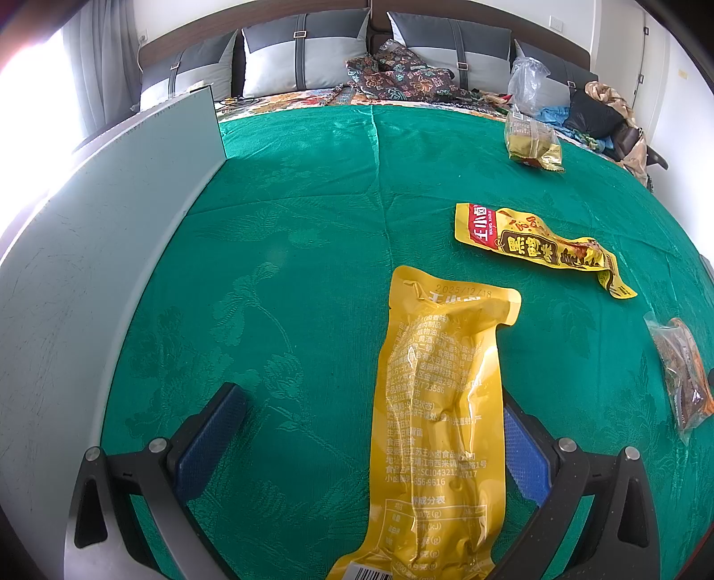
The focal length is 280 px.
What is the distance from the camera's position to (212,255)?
162 millimetres

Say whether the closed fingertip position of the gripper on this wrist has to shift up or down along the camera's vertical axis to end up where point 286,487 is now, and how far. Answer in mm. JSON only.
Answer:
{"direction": "down", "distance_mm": 35}

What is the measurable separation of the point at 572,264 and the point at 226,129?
1.651ft

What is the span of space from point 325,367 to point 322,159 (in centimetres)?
21.2

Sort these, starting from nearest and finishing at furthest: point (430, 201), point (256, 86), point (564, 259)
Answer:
point (564, 259), point (430, 201), point (256, 86)

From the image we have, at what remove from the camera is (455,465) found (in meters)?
0.086

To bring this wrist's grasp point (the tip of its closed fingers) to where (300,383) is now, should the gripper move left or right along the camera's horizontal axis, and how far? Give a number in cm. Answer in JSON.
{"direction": "left", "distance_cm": 2.5}

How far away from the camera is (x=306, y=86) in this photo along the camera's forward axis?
2.730ft

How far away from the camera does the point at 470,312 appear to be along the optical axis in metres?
0.107

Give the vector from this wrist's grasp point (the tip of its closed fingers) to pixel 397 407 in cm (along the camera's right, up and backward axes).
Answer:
(1.4, -0.2, 3.5)

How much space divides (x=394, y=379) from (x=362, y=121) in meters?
0.364

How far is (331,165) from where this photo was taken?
0.760 ft

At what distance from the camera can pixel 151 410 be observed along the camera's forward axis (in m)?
0.100

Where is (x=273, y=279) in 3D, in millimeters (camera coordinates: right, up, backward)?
(-48, 15, -148)

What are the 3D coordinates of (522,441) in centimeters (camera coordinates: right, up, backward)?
(5.4, -4.5, -7.2)

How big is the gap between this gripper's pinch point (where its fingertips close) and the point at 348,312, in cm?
3.3

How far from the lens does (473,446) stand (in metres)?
0.088

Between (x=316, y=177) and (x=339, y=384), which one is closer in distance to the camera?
(x=339, y=384)

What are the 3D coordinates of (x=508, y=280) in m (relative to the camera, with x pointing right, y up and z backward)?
(0.089, 0.016, -0.147)

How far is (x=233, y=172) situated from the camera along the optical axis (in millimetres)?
235

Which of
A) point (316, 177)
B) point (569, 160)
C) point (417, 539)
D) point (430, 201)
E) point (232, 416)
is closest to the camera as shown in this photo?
point (417, 539)

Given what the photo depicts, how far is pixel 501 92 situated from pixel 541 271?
1.205 m

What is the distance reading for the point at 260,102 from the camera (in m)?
0.776

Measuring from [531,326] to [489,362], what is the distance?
0.052 m

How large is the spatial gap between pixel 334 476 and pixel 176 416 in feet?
0.255

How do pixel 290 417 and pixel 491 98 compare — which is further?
pixel 491 98

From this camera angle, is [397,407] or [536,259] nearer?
[397,407]
